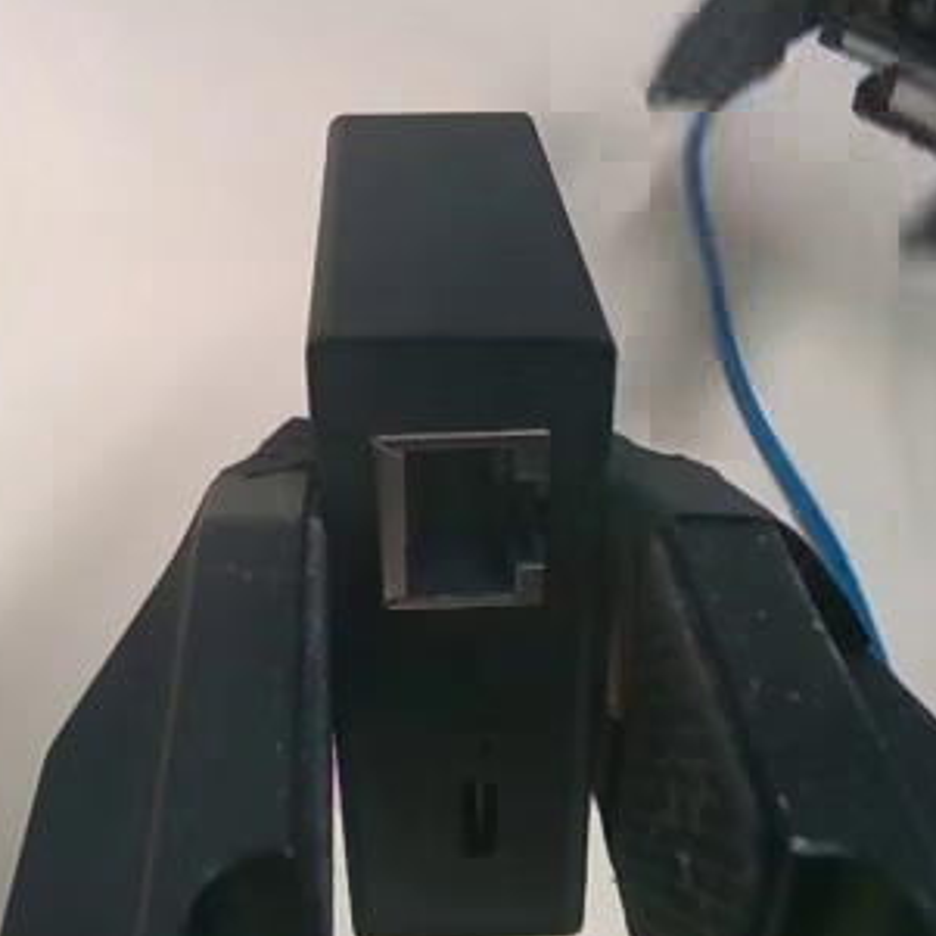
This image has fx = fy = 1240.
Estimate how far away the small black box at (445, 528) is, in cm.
8.1
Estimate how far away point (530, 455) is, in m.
0.079
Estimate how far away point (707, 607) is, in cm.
6.9
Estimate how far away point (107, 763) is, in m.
0.064
